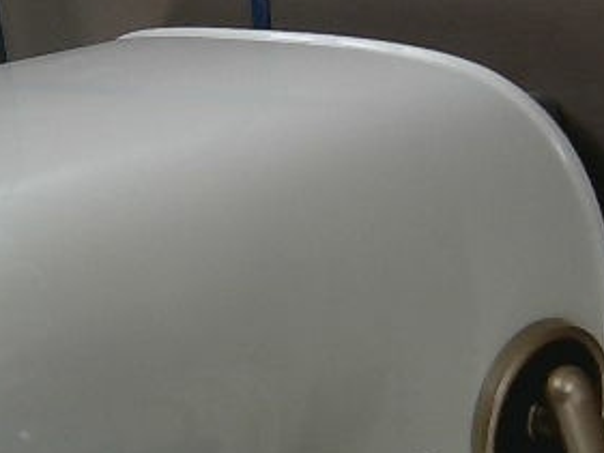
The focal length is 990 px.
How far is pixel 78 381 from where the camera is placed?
15.7cm

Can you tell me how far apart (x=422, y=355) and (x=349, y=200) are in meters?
0.032

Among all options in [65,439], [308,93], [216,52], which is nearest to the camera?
[65,439]

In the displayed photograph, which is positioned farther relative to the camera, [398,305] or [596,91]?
[596,91]

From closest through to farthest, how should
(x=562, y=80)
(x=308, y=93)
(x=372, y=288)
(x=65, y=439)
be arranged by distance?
(x=65, y=439), (x=372, y=288), (x=308, y=93), (x=562, y=80)

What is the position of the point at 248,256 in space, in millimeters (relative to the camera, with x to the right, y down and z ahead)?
(-10, 5, 175)

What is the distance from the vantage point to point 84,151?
0.186m

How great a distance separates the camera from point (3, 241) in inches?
6.35

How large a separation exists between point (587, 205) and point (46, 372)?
4.77 inches

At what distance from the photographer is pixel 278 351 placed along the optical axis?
175mm

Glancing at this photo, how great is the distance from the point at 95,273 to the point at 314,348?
4.2 cm

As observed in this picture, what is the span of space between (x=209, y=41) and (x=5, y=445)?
0.493 ft

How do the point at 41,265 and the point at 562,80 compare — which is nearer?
the point at 41,265

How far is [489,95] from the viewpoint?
0.218m

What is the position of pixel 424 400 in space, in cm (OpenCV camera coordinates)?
(2.3, 3.3, 19.2)

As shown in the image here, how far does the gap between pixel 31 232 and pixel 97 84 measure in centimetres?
7.7

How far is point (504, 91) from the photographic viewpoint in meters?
0.221

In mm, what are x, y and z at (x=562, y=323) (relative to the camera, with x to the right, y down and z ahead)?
(53, 20, 208)

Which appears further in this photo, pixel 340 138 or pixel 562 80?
pixel 562 80

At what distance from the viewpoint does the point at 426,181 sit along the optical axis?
0.649 ft

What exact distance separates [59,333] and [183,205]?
0.033m

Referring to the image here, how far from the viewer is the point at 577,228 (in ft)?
0.702

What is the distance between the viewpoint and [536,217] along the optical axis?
20.8cm
